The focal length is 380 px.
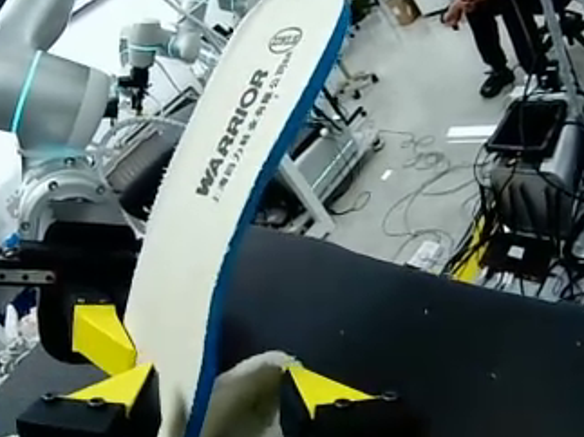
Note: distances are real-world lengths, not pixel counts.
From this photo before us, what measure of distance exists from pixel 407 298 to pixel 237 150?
0.508 ft

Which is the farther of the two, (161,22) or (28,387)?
(161,22)

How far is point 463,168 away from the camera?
1525 mm

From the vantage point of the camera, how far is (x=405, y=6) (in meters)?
3.554

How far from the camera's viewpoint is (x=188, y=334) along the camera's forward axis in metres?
0.108

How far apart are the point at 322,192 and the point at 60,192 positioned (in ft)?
5.158

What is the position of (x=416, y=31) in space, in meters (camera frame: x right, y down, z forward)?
(1.278, -1.793, 3.272)

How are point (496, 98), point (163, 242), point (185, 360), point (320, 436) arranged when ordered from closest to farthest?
point (320, 436) < point (185, 360) < point (163, 242) < point (496, 98)

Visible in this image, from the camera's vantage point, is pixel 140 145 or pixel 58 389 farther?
pixel 140 145

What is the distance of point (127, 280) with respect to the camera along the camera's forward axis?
22.0 centimetres

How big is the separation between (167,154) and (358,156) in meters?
1.059

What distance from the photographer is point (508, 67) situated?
1783 mm

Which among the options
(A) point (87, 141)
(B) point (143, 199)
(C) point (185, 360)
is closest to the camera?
(C) point (185, 360)

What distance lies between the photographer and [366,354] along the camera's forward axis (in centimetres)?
20.9

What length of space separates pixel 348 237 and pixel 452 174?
53.8 centimetres

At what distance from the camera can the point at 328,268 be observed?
291 mm

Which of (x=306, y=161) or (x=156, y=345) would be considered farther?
(x=306, y=161)

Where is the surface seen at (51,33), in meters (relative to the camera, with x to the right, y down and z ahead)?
(-0.260, -0.216, 0.332)

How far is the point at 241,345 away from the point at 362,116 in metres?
2.402

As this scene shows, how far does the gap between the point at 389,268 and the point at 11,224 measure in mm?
4968

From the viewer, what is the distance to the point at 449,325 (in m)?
0.192

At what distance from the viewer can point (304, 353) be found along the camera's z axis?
0.774 ft

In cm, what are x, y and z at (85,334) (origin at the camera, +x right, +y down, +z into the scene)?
(-9.2, 5.4, 15.0)
